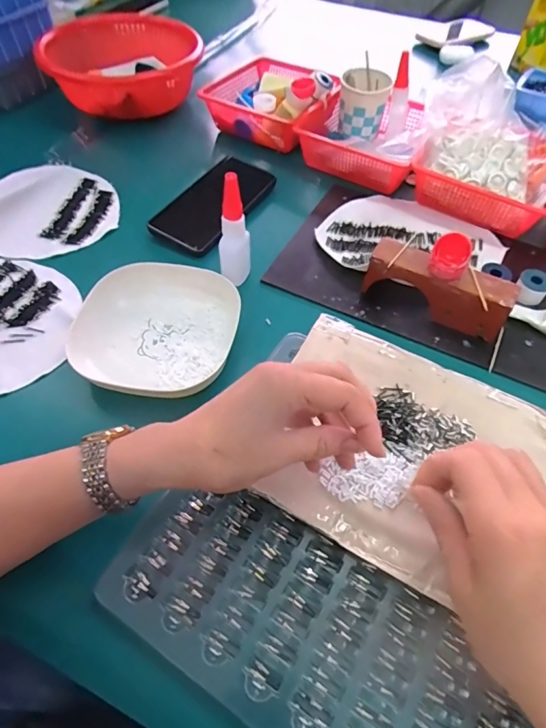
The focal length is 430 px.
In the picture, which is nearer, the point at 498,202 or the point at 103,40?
the point at 498,202

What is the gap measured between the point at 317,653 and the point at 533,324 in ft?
1.136

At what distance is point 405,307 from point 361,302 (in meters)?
0.044

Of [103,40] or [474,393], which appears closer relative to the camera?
[474,393]

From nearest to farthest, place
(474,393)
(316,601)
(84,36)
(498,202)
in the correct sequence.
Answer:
(316,601), (474,393), (498,202), (84,36)

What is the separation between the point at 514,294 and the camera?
0.384m

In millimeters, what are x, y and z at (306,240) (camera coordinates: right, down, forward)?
(38, -139, 486)

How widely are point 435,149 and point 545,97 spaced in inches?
9.94

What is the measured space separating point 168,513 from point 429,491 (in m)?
0.178

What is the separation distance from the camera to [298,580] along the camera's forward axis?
28.8 centimetres

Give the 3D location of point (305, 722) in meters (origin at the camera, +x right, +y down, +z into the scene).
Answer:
(0.018, 0.202, 0.244)

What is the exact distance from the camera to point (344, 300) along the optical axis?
1.442 feet

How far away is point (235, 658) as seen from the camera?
0.856 feet

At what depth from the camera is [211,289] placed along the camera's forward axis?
0.414m

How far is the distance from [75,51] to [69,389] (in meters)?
0.536

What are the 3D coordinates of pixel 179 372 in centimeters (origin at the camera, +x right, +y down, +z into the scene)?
(-8.3, 0.7, 38.7)

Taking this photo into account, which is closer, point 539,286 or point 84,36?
point 539,286

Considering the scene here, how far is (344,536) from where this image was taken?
293 millimetres

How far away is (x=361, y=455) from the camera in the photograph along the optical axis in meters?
0.321

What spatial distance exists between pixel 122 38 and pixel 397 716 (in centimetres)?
93.5

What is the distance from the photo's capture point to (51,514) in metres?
0.263

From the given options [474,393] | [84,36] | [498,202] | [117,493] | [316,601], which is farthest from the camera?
[84,36]

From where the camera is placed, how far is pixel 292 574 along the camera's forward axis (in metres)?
0.287
